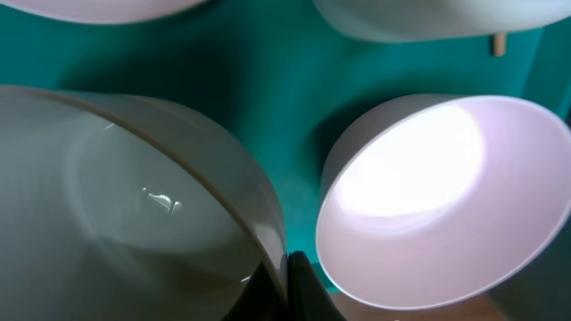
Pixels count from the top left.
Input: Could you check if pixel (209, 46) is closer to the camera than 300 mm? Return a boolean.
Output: true
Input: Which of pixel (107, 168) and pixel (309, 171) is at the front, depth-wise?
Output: pixel (107, 168)
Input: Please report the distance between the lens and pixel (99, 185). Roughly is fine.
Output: 136 mm
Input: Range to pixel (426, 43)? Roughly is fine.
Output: 141 mm
